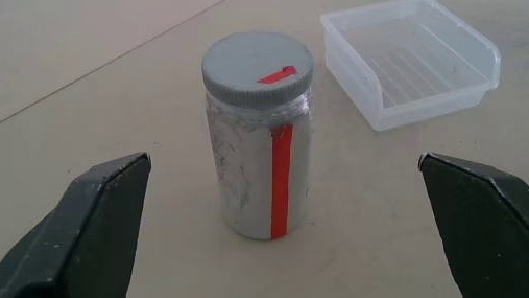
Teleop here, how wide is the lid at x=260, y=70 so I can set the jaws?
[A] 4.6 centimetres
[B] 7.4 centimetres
A

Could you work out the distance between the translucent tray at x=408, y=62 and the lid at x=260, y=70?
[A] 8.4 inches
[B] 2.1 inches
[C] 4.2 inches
A

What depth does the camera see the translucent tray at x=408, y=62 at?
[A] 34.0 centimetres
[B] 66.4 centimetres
A

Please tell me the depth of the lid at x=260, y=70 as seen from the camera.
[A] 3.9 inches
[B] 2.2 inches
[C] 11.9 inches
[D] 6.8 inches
D

